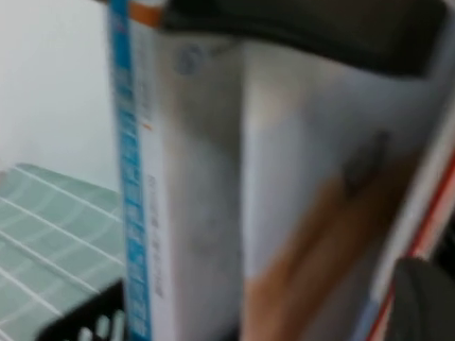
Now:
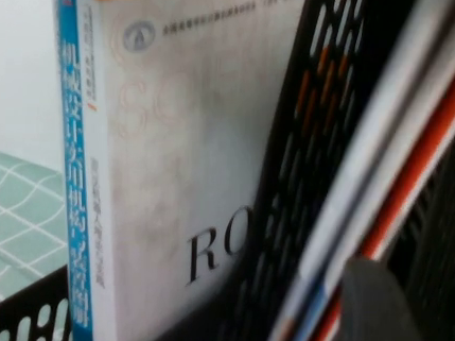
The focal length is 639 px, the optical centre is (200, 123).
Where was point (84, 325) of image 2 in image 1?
[142, 335]
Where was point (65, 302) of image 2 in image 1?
[120, 313]
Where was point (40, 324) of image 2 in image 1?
[99, 334]
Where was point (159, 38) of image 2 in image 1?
[205, 62]
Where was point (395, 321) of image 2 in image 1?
on the gripper
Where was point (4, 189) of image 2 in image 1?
[53, 206]
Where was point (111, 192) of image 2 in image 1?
[167, 207]
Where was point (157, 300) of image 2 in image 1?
[211, 309]
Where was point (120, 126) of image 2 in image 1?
[173, 145]
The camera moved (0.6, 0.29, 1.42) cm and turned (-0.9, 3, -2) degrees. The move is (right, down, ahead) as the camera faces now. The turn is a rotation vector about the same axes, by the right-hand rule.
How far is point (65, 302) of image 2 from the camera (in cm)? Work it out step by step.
Match in image 1: (120, 313)
Lens distortion: small
Without the rotation = (120, 313) rotated by (0.9, -3, 2) degrees = (80, 300)
Disparity in x = 80 - 65 = 15 px
Pixels from centre = 80 - 200 = -120 px
Depth = (focal length · move right - pixels from centre · move ahead) / disparity = (639 · 0.6 - (-120) · 1.42) / 15 = (383.4 - (-170.4)) / 15 = 553.8 / 15 = 36.9 cm
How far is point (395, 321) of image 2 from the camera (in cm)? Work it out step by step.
Match in image 1: it moves with the camera, so can't triangulate
Depth by eye ≈ 8.9 cm
